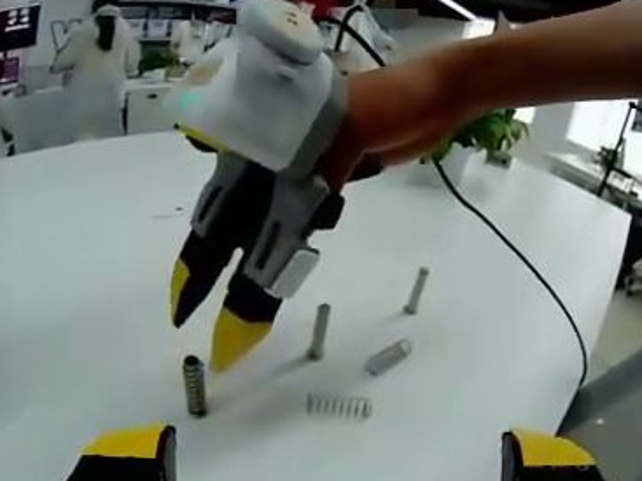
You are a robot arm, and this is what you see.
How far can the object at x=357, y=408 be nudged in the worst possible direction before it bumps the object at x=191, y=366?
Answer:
8.1cm
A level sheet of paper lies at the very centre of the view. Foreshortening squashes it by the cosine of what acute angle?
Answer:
63 deg
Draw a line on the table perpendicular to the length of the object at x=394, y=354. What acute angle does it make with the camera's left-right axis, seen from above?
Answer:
46 deg
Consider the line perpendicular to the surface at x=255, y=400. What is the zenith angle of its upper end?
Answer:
0 deg
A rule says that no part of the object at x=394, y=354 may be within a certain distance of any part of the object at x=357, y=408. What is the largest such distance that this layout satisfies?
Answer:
3.3cm
